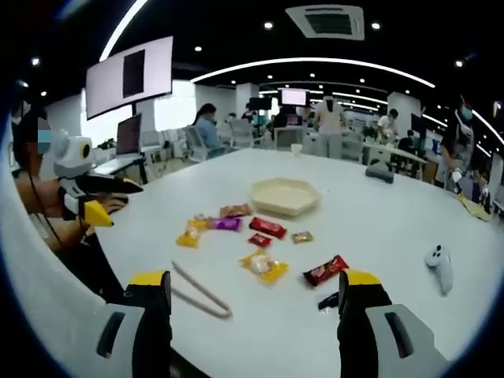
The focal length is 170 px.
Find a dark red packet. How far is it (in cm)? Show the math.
Position in the image: (260, 224)
Edges: (251, 221), (285, 233)
Size in pixels = sqrt((285 - 251)^2 + (233 - 221)^2) = 36 px
True size: about 8.2 cm
Distance = focal length * true size / size in pixels = 170 * 8.2 / 36 = 38.7 cm
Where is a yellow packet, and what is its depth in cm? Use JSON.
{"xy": [270, 269], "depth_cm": 25.4}
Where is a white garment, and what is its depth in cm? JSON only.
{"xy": [329, 121], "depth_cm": 206.6}
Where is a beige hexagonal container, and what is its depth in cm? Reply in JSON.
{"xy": [289, 197], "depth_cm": 50.6}
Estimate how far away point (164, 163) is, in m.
3.990
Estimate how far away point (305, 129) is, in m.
2.523
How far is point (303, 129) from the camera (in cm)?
249.8
